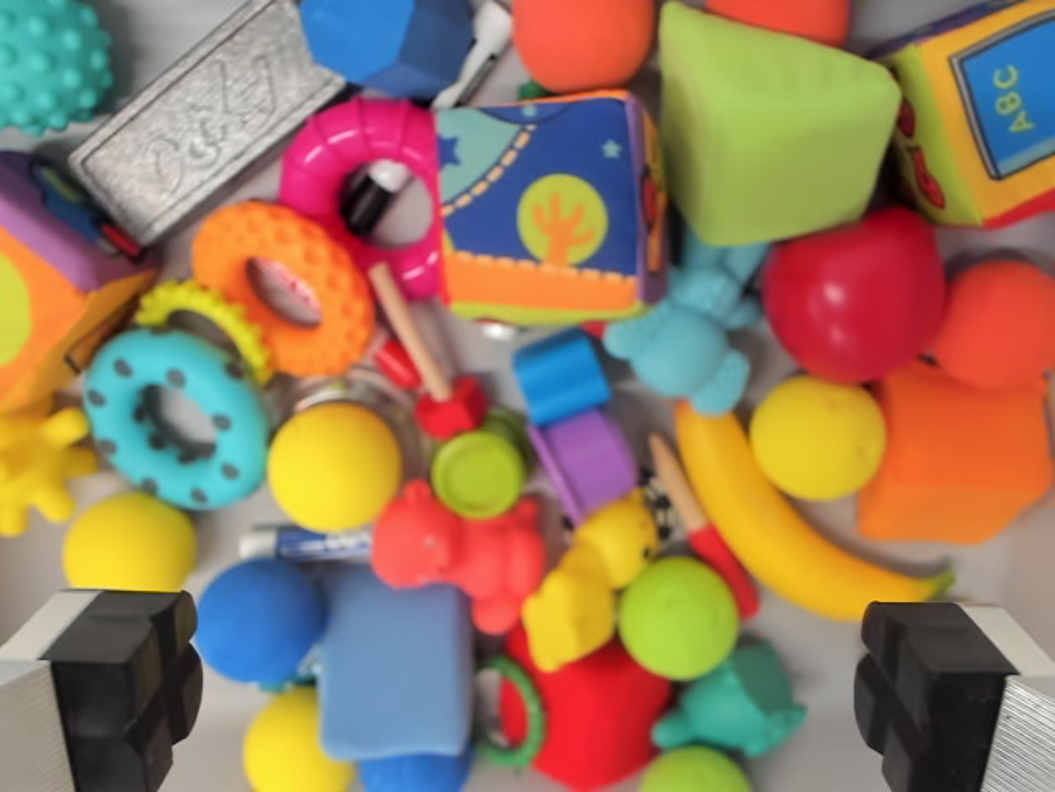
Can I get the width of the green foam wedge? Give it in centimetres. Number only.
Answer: 9.3
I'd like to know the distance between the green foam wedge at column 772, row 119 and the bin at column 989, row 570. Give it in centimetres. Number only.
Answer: 29.9
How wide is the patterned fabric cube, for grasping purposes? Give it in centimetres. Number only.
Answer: 9.1
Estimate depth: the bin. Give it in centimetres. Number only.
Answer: 46.7
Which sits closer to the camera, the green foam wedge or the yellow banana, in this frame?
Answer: green foam wedge
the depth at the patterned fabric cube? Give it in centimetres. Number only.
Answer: 31.4
